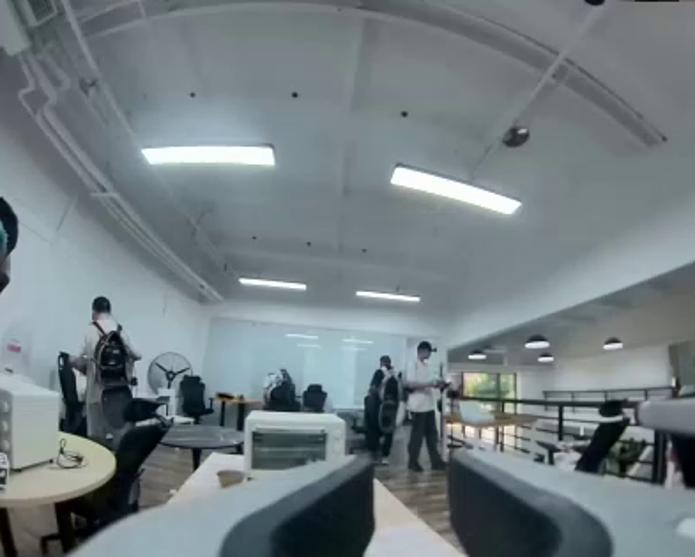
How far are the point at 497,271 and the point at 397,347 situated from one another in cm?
262.4

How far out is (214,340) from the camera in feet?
17.268

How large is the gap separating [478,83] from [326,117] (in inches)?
57.73

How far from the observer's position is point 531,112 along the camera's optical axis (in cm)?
201.5

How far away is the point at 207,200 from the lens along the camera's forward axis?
405.0 cm

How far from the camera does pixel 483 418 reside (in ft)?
8.831

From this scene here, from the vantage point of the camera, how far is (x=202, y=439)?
1541 mm

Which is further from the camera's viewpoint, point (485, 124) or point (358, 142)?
point (358, 142)

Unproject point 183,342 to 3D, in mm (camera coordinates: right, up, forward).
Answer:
(-3162, -1103, 4757)

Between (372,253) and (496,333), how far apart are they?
276.8 centimetres

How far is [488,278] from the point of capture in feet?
14.719

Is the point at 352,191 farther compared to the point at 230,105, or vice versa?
the point at 352,191

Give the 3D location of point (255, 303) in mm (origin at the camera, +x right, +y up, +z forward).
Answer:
(-1952, -489, 5650)

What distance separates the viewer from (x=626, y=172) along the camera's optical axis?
194.5 cm

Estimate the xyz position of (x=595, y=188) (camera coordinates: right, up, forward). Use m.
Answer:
(2.915, 1.250, 2.392)

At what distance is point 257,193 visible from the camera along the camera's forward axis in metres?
3.863

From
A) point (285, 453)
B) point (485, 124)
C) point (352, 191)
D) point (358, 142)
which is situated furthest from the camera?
point (352, 191)

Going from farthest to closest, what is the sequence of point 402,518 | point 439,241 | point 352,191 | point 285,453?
1. point 439,241
2. point 352,191
3. point 285,453
4. point 402,518

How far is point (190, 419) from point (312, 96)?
14.424ft

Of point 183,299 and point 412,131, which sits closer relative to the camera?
point 412,131

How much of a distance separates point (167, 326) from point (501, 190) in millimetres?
5586

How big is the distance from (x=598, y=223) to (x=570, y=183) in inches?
26.20

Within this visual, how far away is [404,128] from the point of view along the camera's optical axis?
8.517ft
